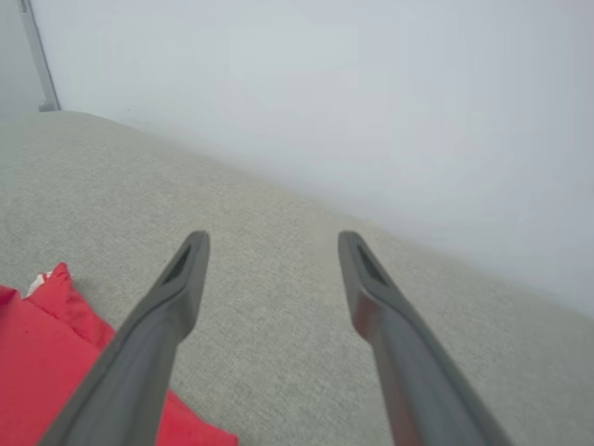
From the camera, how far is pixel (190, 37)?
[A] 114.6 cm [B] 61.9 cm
[B]
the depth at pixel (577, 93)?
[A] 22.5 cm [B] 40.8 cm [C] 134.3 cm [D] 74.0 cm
[B]
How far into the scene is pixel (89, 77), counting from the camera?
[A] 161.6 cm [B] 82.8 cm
[B]
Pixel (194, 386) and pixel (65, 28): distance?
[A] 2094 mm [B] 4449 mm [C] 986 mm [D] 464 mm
[C]
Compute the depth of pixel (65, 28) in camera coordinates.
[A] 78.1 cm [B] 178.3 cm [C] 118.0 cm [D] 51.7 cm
[A]
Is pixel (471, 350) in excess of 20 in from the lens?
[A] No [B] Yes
[A]
